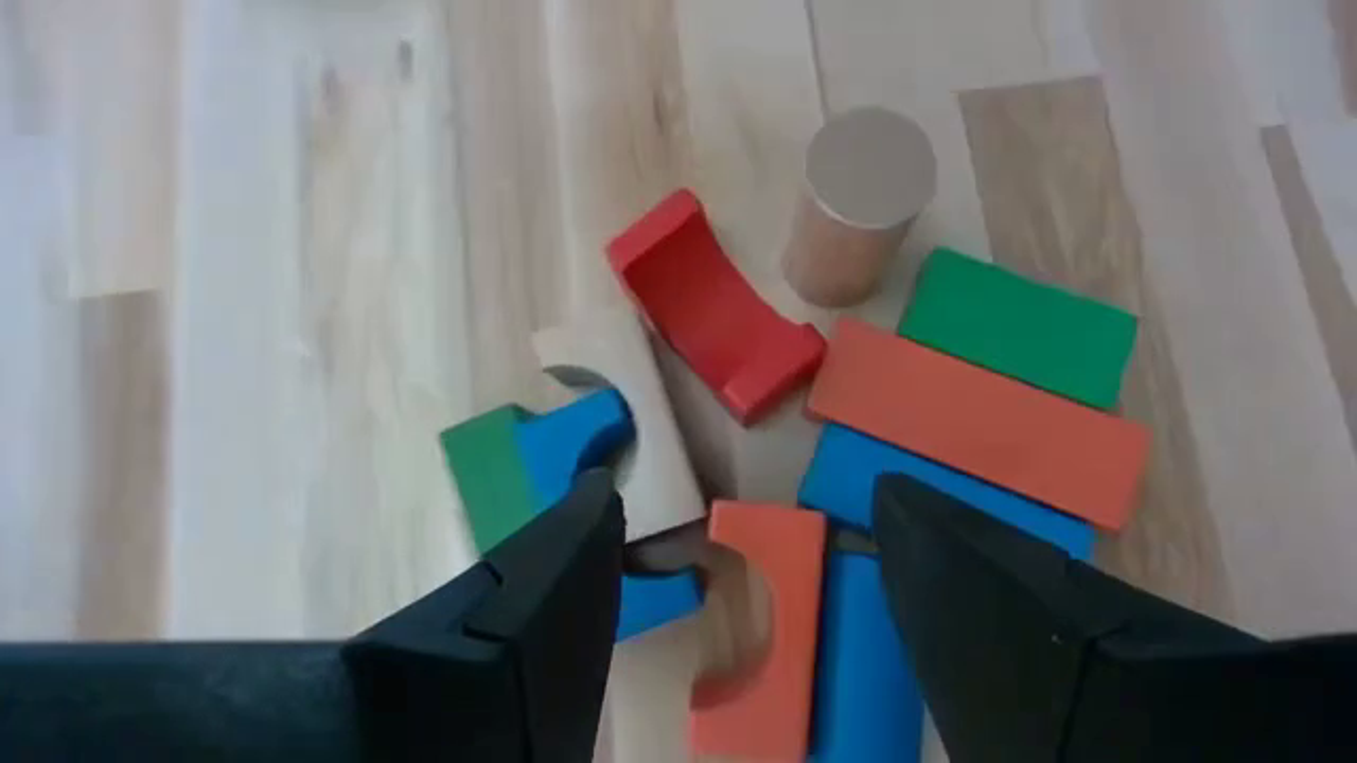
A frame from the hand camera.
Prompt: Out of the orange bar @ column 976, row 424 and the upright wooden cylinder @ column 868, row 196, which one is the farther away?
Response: The orange bar.

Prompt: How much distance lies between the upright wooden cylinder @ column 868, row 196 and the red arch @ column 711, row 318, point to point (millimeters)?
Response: 62 mm.

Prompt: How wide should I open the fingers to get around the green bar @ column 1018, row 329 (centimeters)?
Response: 2.9 cm.

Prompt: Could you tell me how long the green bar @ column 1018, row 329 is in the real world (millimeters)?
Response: 61 mm.

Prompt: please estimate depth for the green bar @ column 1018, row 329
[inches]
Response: 7.6 in.

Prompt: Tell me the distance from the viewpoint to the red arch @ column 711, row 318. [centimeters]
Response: 20.1 cm.

